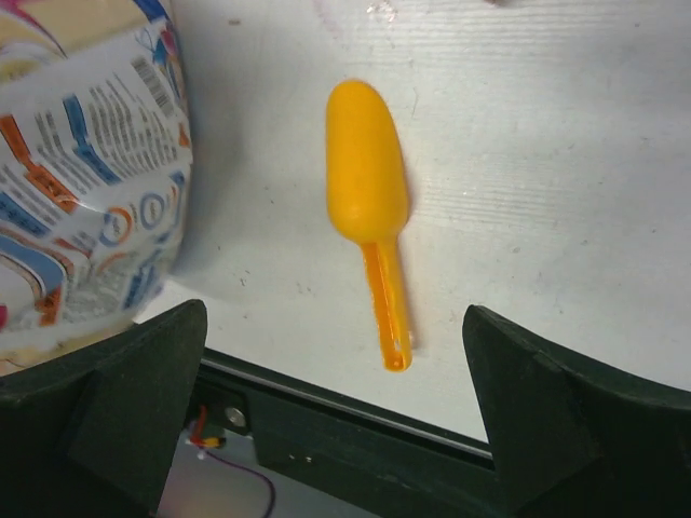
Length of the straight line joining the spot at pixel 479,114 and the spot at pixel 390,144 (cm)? 6.2 centimetres
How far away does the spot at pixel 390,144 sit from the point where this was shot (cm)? 30.1 centimetres
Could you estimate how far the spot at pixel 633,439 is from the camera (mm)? 64 millimetres
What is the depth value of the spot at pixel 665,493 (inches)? 2.4 inches
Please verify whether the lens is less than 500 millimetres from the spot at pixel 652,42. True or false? true
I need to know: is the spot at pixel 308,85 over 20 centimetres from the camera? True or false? true
